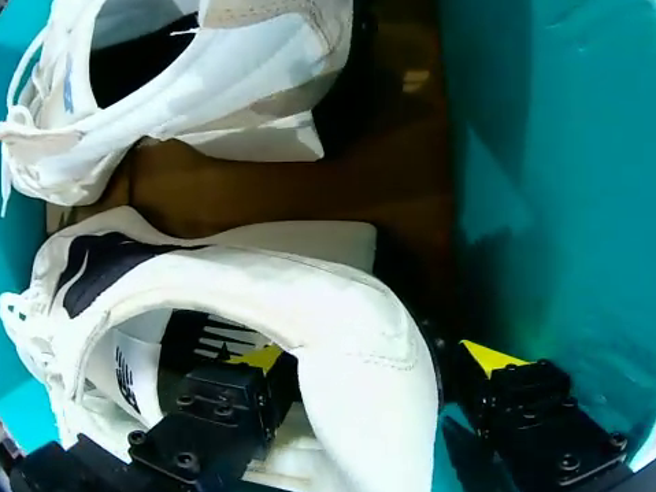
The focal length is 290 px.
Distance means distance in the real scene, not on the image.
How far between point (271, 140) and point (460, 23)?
0.112 meters

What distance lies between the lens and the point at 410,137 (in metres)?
0.144

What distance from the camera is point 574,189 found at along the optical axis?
2.08 inches

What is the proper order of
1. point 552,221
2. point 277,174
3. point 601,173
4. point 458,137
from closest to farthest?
point 601,173, point 552,221, point 458,137, point 277,174

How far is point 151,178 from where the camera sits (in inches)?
6.35

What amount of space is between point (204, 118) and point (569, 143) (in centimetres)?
10.7

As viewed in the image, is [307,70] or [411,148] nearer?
[307,70]

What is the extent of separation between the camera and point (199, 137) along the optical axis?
0.411 feet

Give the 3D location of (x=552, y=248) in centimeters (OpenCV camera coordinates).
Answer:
(6.4, 0.1, 6.5)

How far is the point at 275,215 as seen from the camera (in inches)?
6.11

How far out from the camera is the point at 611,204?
0.040 meters

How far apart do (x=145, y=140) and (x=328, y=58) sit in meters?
0.149

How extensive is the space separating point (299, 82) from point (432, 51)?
4.21 inches

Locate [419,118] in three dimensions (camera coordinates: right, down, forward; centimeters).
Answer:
(4.9, -7.1, 14.2)

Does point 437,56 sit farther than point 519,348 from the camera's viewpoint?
Yes

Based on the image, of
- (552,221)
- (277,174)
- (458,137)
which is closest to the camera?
(552,221)

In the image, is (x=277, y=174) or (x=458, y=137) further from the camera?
(x=277, y=174)

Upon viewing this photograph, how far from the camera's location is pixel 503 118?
0.084 meters

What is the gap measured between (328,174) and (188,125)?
83 mm

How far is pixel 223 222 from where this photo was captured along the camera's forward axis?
0.158 meters

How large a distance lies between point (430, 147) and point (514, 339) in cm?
10.7

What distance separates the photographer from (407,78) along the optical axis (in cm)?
14.0

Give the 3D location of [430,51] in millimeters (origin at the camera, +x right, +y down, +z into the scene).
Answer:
(56, -117, 136)
